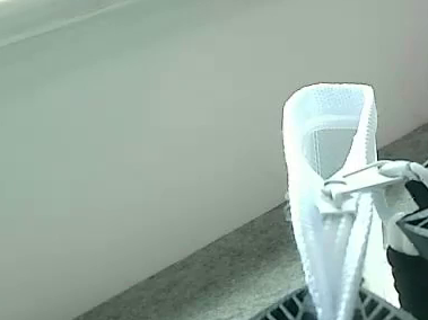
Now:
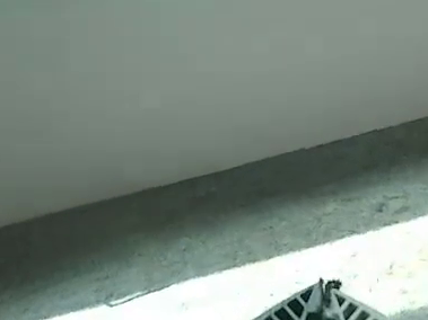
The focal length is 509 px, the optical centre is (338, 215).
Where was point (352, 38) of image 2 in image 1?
[155, 161]
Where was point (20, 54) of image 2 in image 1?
out of view
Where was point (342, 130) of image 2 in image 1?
[173, 253]
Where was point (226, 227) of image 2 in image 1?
out of view
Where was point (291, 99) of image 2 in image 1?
[104, 238]
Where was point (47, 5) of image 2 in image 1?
out of view
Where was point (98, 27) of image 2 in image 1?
out of view
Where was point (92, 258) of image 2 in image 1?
out of view
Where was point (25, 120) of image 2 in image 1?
out of view
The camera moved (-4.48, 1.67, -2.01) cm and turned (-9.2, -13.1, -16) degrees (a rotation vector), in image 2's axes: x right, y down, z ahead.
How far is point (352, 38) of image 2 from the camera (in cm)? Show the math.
Same point in image 1: (155, 161)
Lens distortion: small
Without the rotation = (155, 161) rotated by (9.2, 13.1, 16) degrees = (306, 49)
Disparity in x = 306 - 352 = -46 px
Pixels from centre = 306 - 338 = -32 px
Depth = (focal length · move right - pixels from centre · move ahead) / disparity = (509 · (-4.48) - (-32) · (-2.01)) / (-46) = (-2280.32 - 64.32) / (-46) = -2344.64 / (-46) = 51.0 cm
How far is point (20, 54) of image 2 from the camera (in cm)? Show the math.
Same point in image 1: out of view, so can't triangulate
Depth ≈ 44.2 cm
